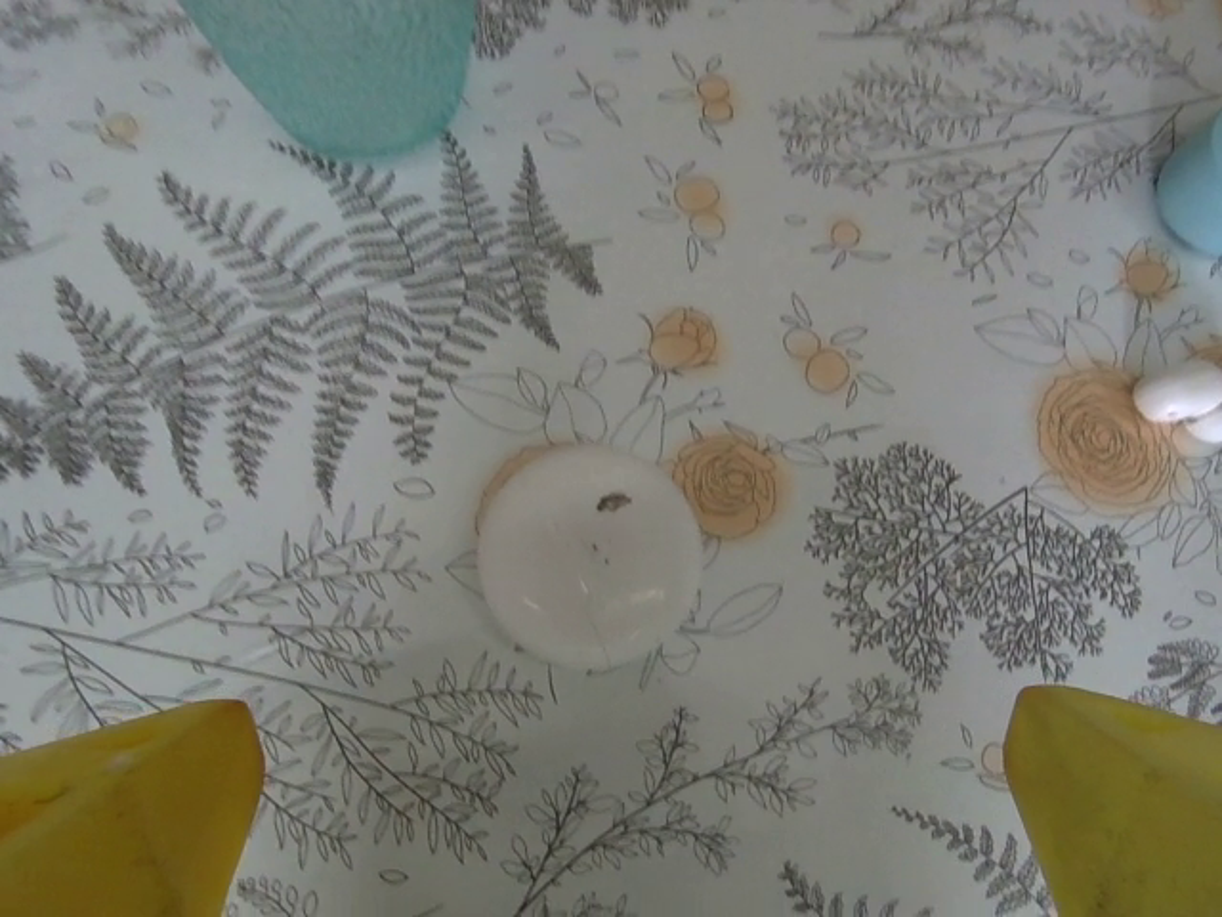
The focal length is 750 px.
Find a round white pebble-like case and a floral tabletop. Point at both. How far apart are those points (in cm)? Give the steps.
Round white pebble-like case: pixel (589, 554), depth ≈ 15.7 cm
Floral tabletop: pixel (917, 287), depth ≈ 20.6 cm
Gap across the image ≈ 11.2 cm
Depth gap = 20.6 − 15.7 = 4.9 cm
Total distance = √(gap across the image² + depth gap²) = √(11.2² + 4.9²) = 12.2 cm
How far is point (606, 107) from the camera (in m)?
0.21
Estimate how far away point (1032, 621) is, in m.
0.18
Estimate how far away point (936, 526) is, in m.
0.19
